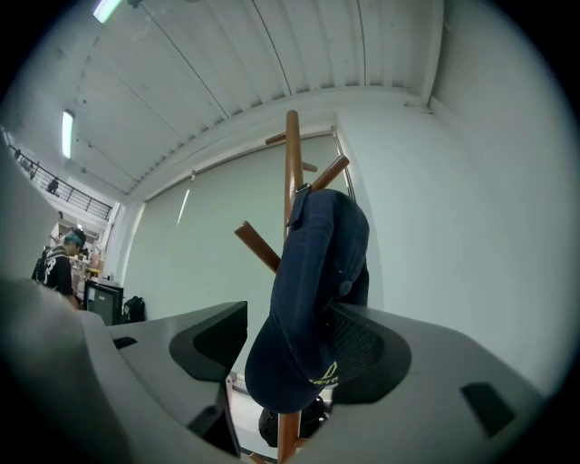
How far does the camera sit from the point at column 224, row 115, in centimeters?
110.9
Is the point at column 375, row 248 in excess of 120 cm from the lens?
no
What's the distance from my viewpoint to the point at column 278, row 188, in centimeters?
90.9
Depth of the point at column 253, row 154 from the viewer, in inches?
43.0
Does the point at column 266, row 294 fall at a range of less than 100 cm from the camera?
yes
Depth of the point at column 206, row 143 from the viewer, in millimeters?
1220
